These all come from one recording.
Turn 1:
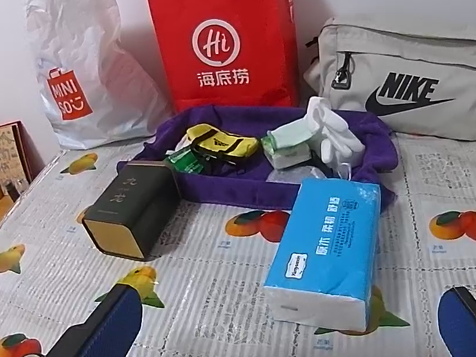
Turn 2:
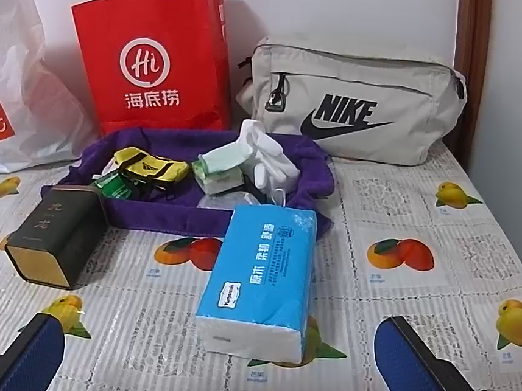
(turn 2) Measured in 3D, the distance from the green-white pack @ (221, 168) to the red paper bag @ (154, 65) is 0.223 m.
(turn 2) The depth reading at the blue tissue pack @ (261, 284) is 0.311 m.
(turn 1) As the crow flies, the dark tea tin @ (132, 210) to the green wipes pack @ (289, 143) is 0.220 m.
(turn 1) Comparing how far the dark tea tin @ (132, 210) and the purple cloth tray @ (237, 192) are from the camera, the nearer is the dark tea tin.
